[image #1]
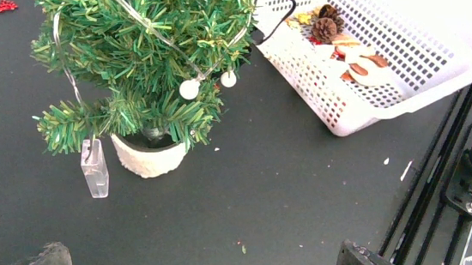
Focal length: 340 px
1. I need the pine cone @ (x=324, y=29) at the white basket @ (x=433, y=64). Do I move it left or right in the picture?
Right
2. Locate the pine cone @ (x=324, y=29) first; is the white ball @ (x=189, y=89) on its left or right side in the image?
Left
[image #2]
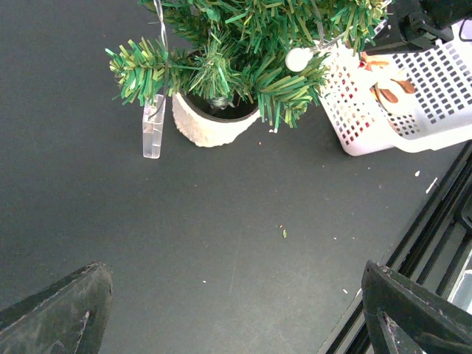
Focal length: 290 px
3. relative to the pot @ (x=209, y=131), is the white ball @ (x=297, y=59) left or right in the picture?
Right
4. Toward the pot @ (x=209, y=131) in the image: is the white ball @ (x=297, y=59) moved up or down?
Down
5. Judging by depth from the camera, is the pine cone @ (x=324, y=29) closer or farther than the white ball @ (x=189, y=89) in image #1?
Farther
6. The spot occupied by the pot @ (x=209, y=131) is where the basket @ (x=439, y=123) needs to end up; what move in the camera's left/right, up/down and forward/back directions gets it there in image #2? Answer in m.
0.364m to the left, then 0.041m down, then 0.165m back
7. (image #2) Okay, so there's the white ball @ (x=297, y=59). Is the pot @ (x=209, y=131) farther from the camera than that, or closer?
Farther
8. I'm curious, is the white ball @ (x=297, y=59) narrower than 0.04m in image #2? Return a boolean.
True
